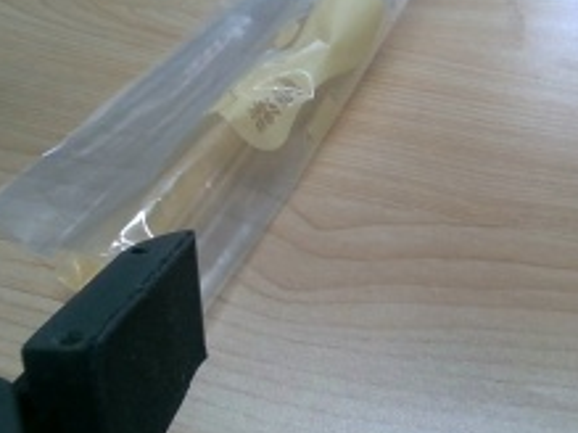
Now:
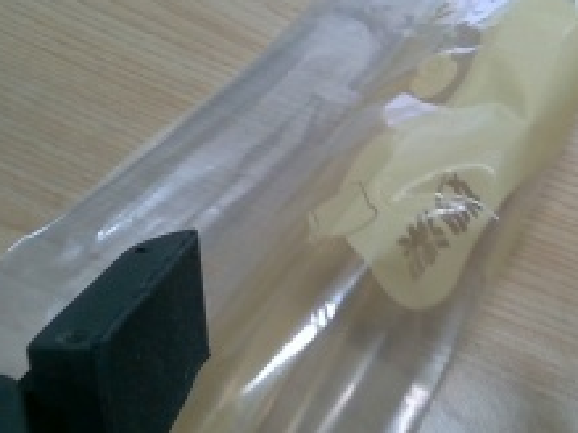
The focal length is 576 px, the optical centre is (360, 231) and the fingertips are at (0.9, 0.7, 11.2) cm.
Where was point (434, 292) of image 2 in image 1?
[275, 140]
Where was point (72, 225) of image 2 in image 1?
[68, 148]
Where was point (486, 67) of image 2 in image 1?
[313, 21]
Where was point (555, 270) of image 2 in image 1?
[366, 135]
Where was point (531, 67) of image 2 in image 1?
[337, 16]
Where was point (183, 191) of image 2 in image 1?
[136, 121]
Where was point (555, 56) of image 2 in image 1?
[349, 6]
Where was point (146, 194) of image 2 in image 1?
[114, 126]
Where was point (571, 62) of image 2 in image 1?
[362, 9]
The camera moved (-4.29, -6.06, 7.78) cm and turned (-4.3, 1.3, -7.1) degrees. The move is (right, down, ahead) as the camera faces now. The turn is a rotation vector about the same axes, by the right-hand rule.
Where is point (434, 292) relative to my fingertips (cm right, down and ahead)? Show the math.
Match in image 1: (275, 140)
Lens distortion: small
Corrected for the turn = (275, 140) rotated by (4.3, -1.3, 7.1) degrees = (275, 84)
Parallax in y = 84 - 292 = -208 px
Pixels from centre = 84 - 231 = -147 px
Depth = (focal length · move down - pixels from centre · move ahead) / parallax = (576 · (-6.06) - (-147) · 7.78) / (-208) = (-3490.56 - (-1143.66)) / (-208) = -2346.9 / (-208) = 11.3 cm
Right of the camera = (x - centre x) · depth / focal length = (434 - 360) · 11.3 / 576 = 1.5 cm
Down from the camera = (y - centre y) · depth / focal length = (292 - 231) · 11.3 / 576 = 1.2 cm
From the fingertips = (right, down, depth) - fingertips = (1.5, 1.2, 11.3) - (0.9, 0.7, 11.2) = (0.6, 0.5, 0.1) cm
Would closing now pinch that exact spot? yes
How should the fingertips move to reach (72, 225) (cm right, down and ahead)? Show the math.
Match in image 1: (68, 148)
Lens distortion: small
Corrected for the turn = (68, 148) rotated by (4.3, -1.3, 7.1) degrees = (62, 65)
Parallax in y = 65 - 225 = -160 px
Pixels from centre = 65 - 231 = -166 px
Depth = (focal length · move down - pixels from centre · move ahead) / parallax = (576 · (-6.06) - (-166) · 7.78) / (-160) = (-3490.56 - (-1291.48)) / (-160) = -2199.08 / (-160) = 13.7 cm
Right of the camera = (x - centre x) · depth / focal length = (72 - 360) · 13.7 / 576 = -6.8 cm
Down from the camera = (y - centre y) · depth / focal length = (225 - 231) · 13.7 / 576 = -0.1 cm
From the fingertips = (right, down, depth) - fingertips = (-6.8, -0.1, 13.7) - (0.9, 0.7, 11.2) = (-7.7, -0.8, 2.5) cm
Would closing now pinch that exact spot? no
